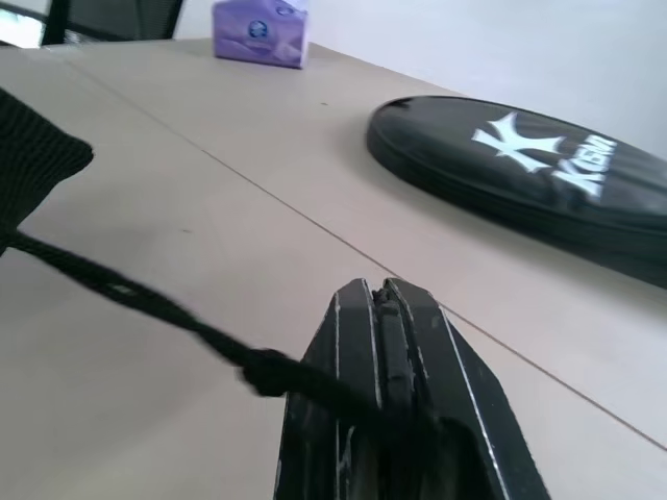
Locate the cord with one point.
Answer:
(156, 306)

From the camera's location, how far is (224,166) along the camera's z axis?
0.303m

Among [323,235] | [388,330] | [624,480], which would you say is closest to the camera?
[388,330]

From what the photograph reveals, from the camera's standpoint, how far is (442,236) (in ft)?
0.877

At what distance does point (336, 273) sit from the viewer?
223mm

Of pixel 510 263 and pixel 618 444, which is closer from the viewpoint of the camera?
pixel 618 444

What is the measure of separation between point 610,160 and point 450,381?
34.6cm

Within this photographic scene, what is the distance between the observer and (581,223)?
0.258 metres

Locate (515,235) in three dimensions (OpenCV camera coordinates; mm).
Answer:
(127, -10, 281)

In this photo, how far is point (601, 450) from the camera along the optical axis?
0.526 ft

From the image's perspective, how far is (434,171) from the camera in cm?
29.9

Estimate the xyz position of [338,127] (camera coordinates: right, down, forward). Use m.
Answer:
(0.007, -0.119, 0.392)

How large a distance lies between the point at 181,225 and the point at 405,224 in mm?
141

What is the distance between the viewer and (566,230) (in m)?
0.264

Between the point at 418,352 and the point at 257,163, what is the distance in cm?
26.9

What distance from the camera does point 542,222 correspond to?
10.60 inches

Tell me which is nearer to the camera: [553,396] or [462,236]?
[553,396]

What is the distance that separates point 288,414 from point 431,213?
245 mm
